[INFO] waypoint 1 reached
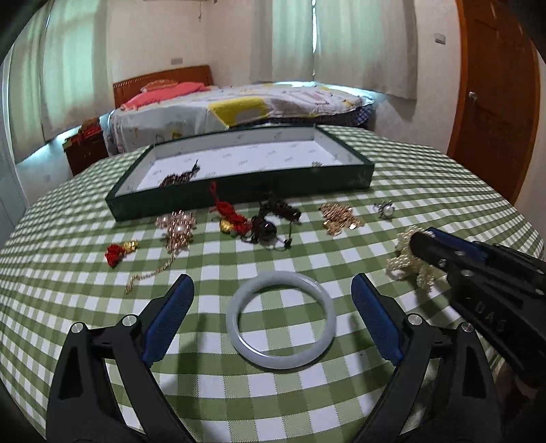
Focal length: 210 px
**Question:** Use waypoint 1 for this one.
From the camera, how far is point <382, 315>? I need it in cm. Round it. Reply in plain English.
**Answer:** Looks like 7 centimeters.

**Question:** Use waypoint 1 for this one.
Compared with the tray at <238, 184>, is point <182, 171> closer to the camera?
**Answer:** No.

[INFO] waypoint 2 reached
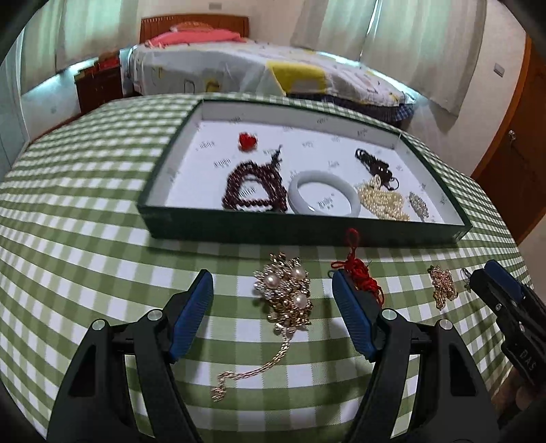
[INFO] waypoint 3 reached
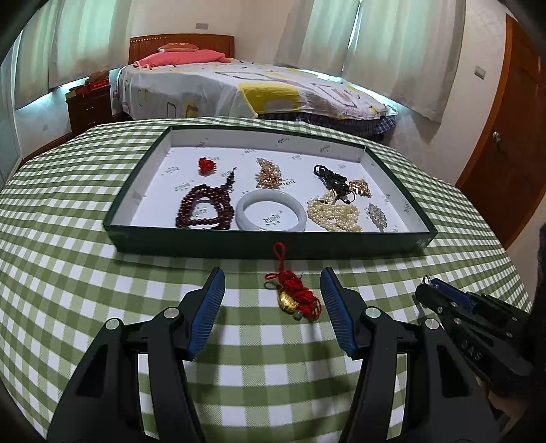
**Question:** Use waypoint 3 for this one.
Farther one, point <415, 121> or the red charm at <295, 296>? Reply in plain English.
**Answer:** That's point <415, 121>.

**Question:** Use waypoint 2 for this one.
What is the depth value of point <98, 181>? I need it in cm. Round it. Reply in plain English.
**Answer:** Close to 16 centimeters.

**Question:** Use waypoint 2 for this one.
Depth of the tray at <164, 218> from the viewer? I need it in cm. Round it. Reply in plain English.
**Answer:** Around 12 centimeters.

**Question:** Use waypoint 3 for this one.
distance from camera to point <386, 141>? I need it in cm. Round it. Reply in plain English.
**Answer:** It's about 148 centimeters away.

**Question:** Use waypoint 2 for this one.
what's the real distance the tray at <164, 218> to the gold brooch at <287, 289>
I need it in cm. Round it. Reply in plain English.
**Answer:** Somewhere around 9 centimeters.

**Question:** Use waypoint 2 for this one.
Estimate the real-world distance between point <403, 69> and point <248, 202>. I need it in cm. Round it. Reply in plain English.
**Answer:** roughly 170 centimeters

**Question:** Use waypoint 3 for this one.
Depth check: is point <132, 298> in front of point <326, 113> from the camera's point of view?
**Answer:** Yes.

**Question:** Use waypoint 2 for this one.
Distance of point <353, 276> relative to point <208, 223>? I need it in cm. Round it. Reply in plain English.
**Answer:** Roughly 10 centimeters.

